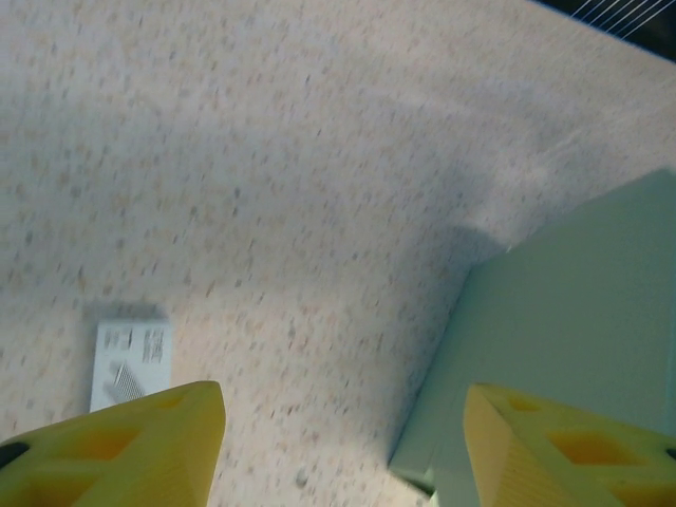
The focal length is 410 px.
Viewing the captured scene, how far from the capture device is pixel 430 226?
29.0 cm

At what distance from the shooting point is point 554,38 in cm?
45.6

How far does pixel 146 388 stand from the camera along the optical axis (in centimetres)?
17.2

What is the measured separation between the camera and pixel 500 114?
1.204 feet

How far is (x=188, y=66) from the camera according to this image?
243 millimetres

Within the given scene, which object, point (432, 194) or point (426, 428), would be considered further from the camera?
point (432, 194)

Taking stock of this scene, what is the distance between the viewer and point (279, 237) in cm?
23.6

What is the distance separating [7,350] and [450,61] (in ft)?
1.199

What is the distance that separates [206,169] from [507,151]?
0.846 feet

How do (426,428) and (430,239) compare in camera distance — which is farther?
(430,239)

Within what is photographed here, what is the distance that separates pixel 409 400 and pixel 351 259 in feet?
0.298

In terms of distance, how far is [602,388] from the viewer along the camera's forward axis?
13.9cm

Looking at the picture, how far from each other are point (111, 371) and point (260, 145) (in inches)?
5.78

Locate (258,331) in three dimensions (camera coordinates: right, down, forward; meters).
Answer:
(-0.042, 0.041, 0.215)

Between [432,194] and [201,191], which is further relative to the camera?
[432,194]

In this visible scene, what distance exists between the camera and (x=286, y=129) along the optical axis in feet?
0.855

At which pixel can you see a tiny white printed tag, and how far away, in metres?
[132,362], 0.173 metres

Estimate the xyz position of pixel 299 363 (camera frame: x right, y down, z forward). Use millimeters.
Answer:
(-21, 59, 220)
